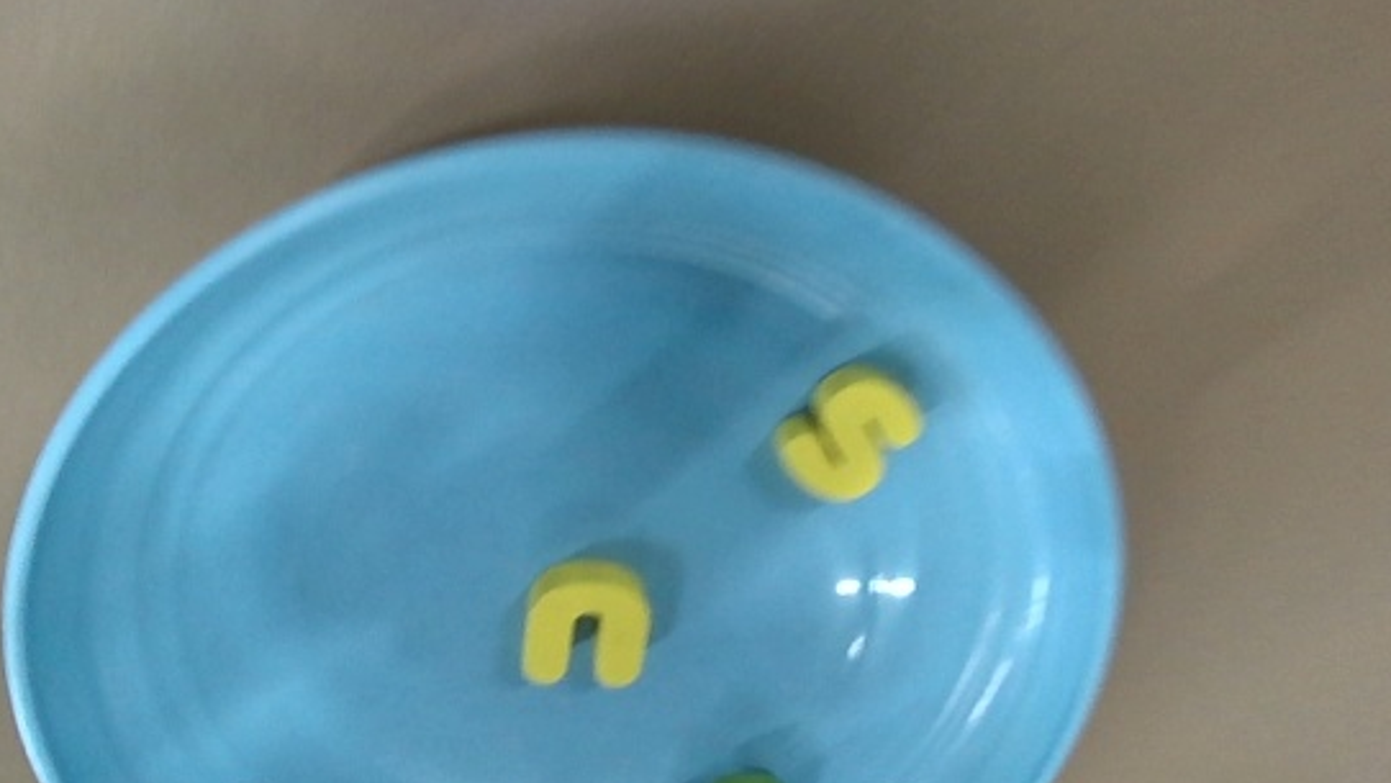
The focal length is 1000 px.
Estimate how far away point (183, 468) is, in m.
0.17
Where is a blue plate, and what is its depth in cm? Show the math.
Location: (504, 360)
Edge pixels: (8, 585), (1117, 585)
Size in pixels = 1117 - 8 = 1109 px
True size ≈ 19.0 cm
Depth = focal length * true size / size in pixels = 1000 * 19.0 / 1109 = 17.1 cm
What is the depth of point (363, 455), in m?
0.17
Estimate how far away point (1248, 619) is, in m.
0.23
